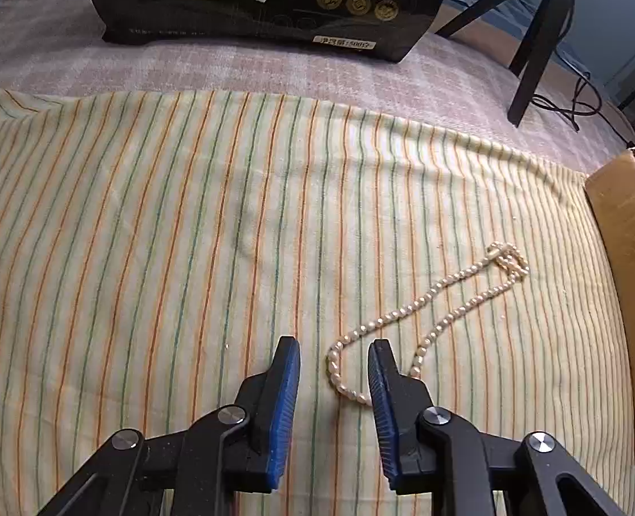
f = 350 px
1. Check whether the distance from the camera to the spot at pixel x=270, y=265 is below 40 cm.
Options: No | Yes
Yes
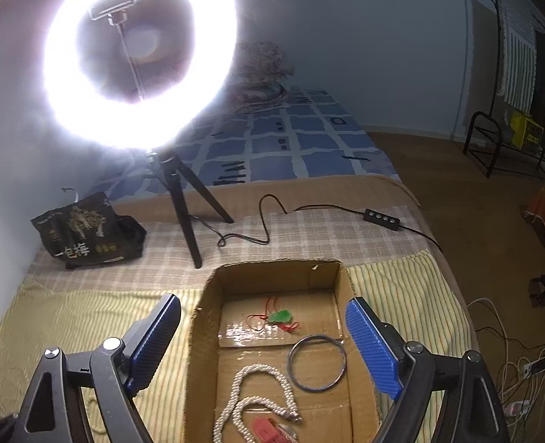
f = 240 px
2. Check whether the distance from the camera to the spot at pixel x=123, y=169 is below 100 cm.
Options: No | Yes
Yes
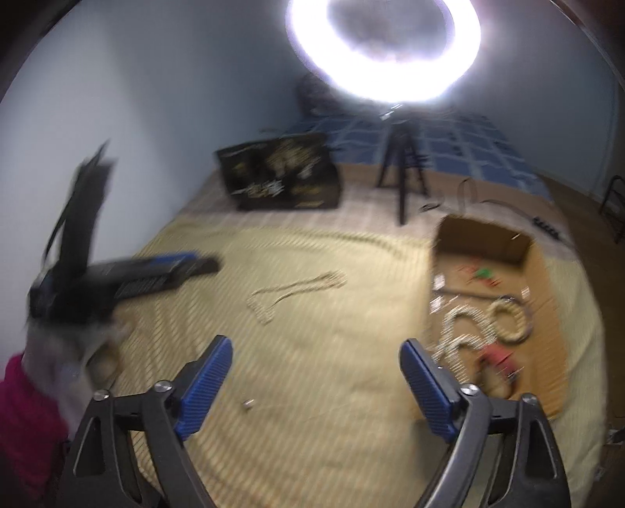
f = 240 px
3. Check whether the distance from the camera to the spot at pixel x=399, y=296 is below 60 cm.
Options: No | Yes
Yes
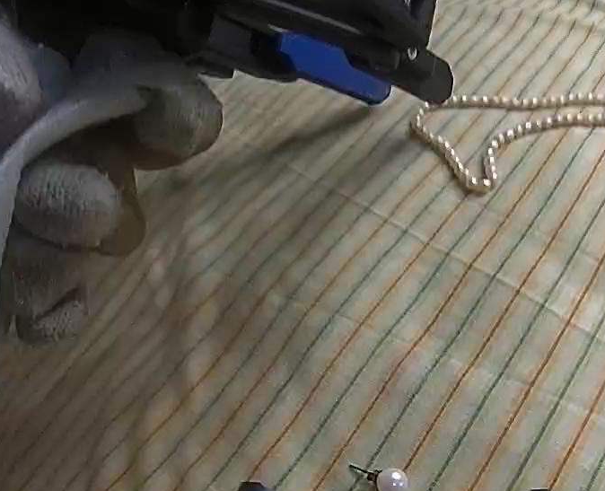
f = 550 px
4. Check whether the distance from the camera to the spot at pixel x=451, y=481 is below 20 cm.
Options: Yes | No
Yes
